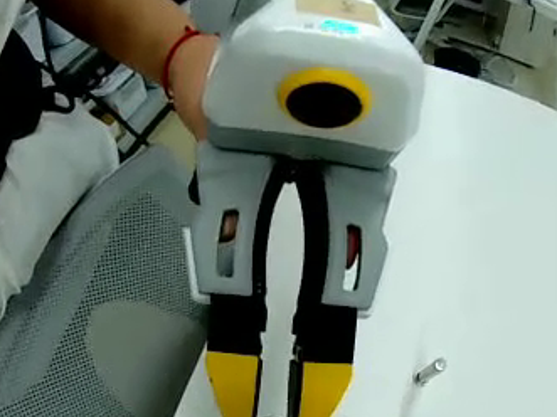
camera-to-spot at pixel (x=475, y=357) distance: 30 cm
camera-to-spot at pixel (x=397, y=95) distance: 10 cm
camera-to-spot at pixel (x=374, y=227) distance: 14 cm
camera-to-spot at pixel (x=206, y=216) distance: 14 cm
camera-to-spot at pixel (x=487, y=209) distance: 42 cm
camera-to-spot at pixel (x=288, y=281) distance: 37 cm
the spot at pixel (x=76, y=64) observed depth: 134 cm
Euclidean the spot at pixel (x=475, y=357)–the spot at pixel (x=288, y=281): 22 cm
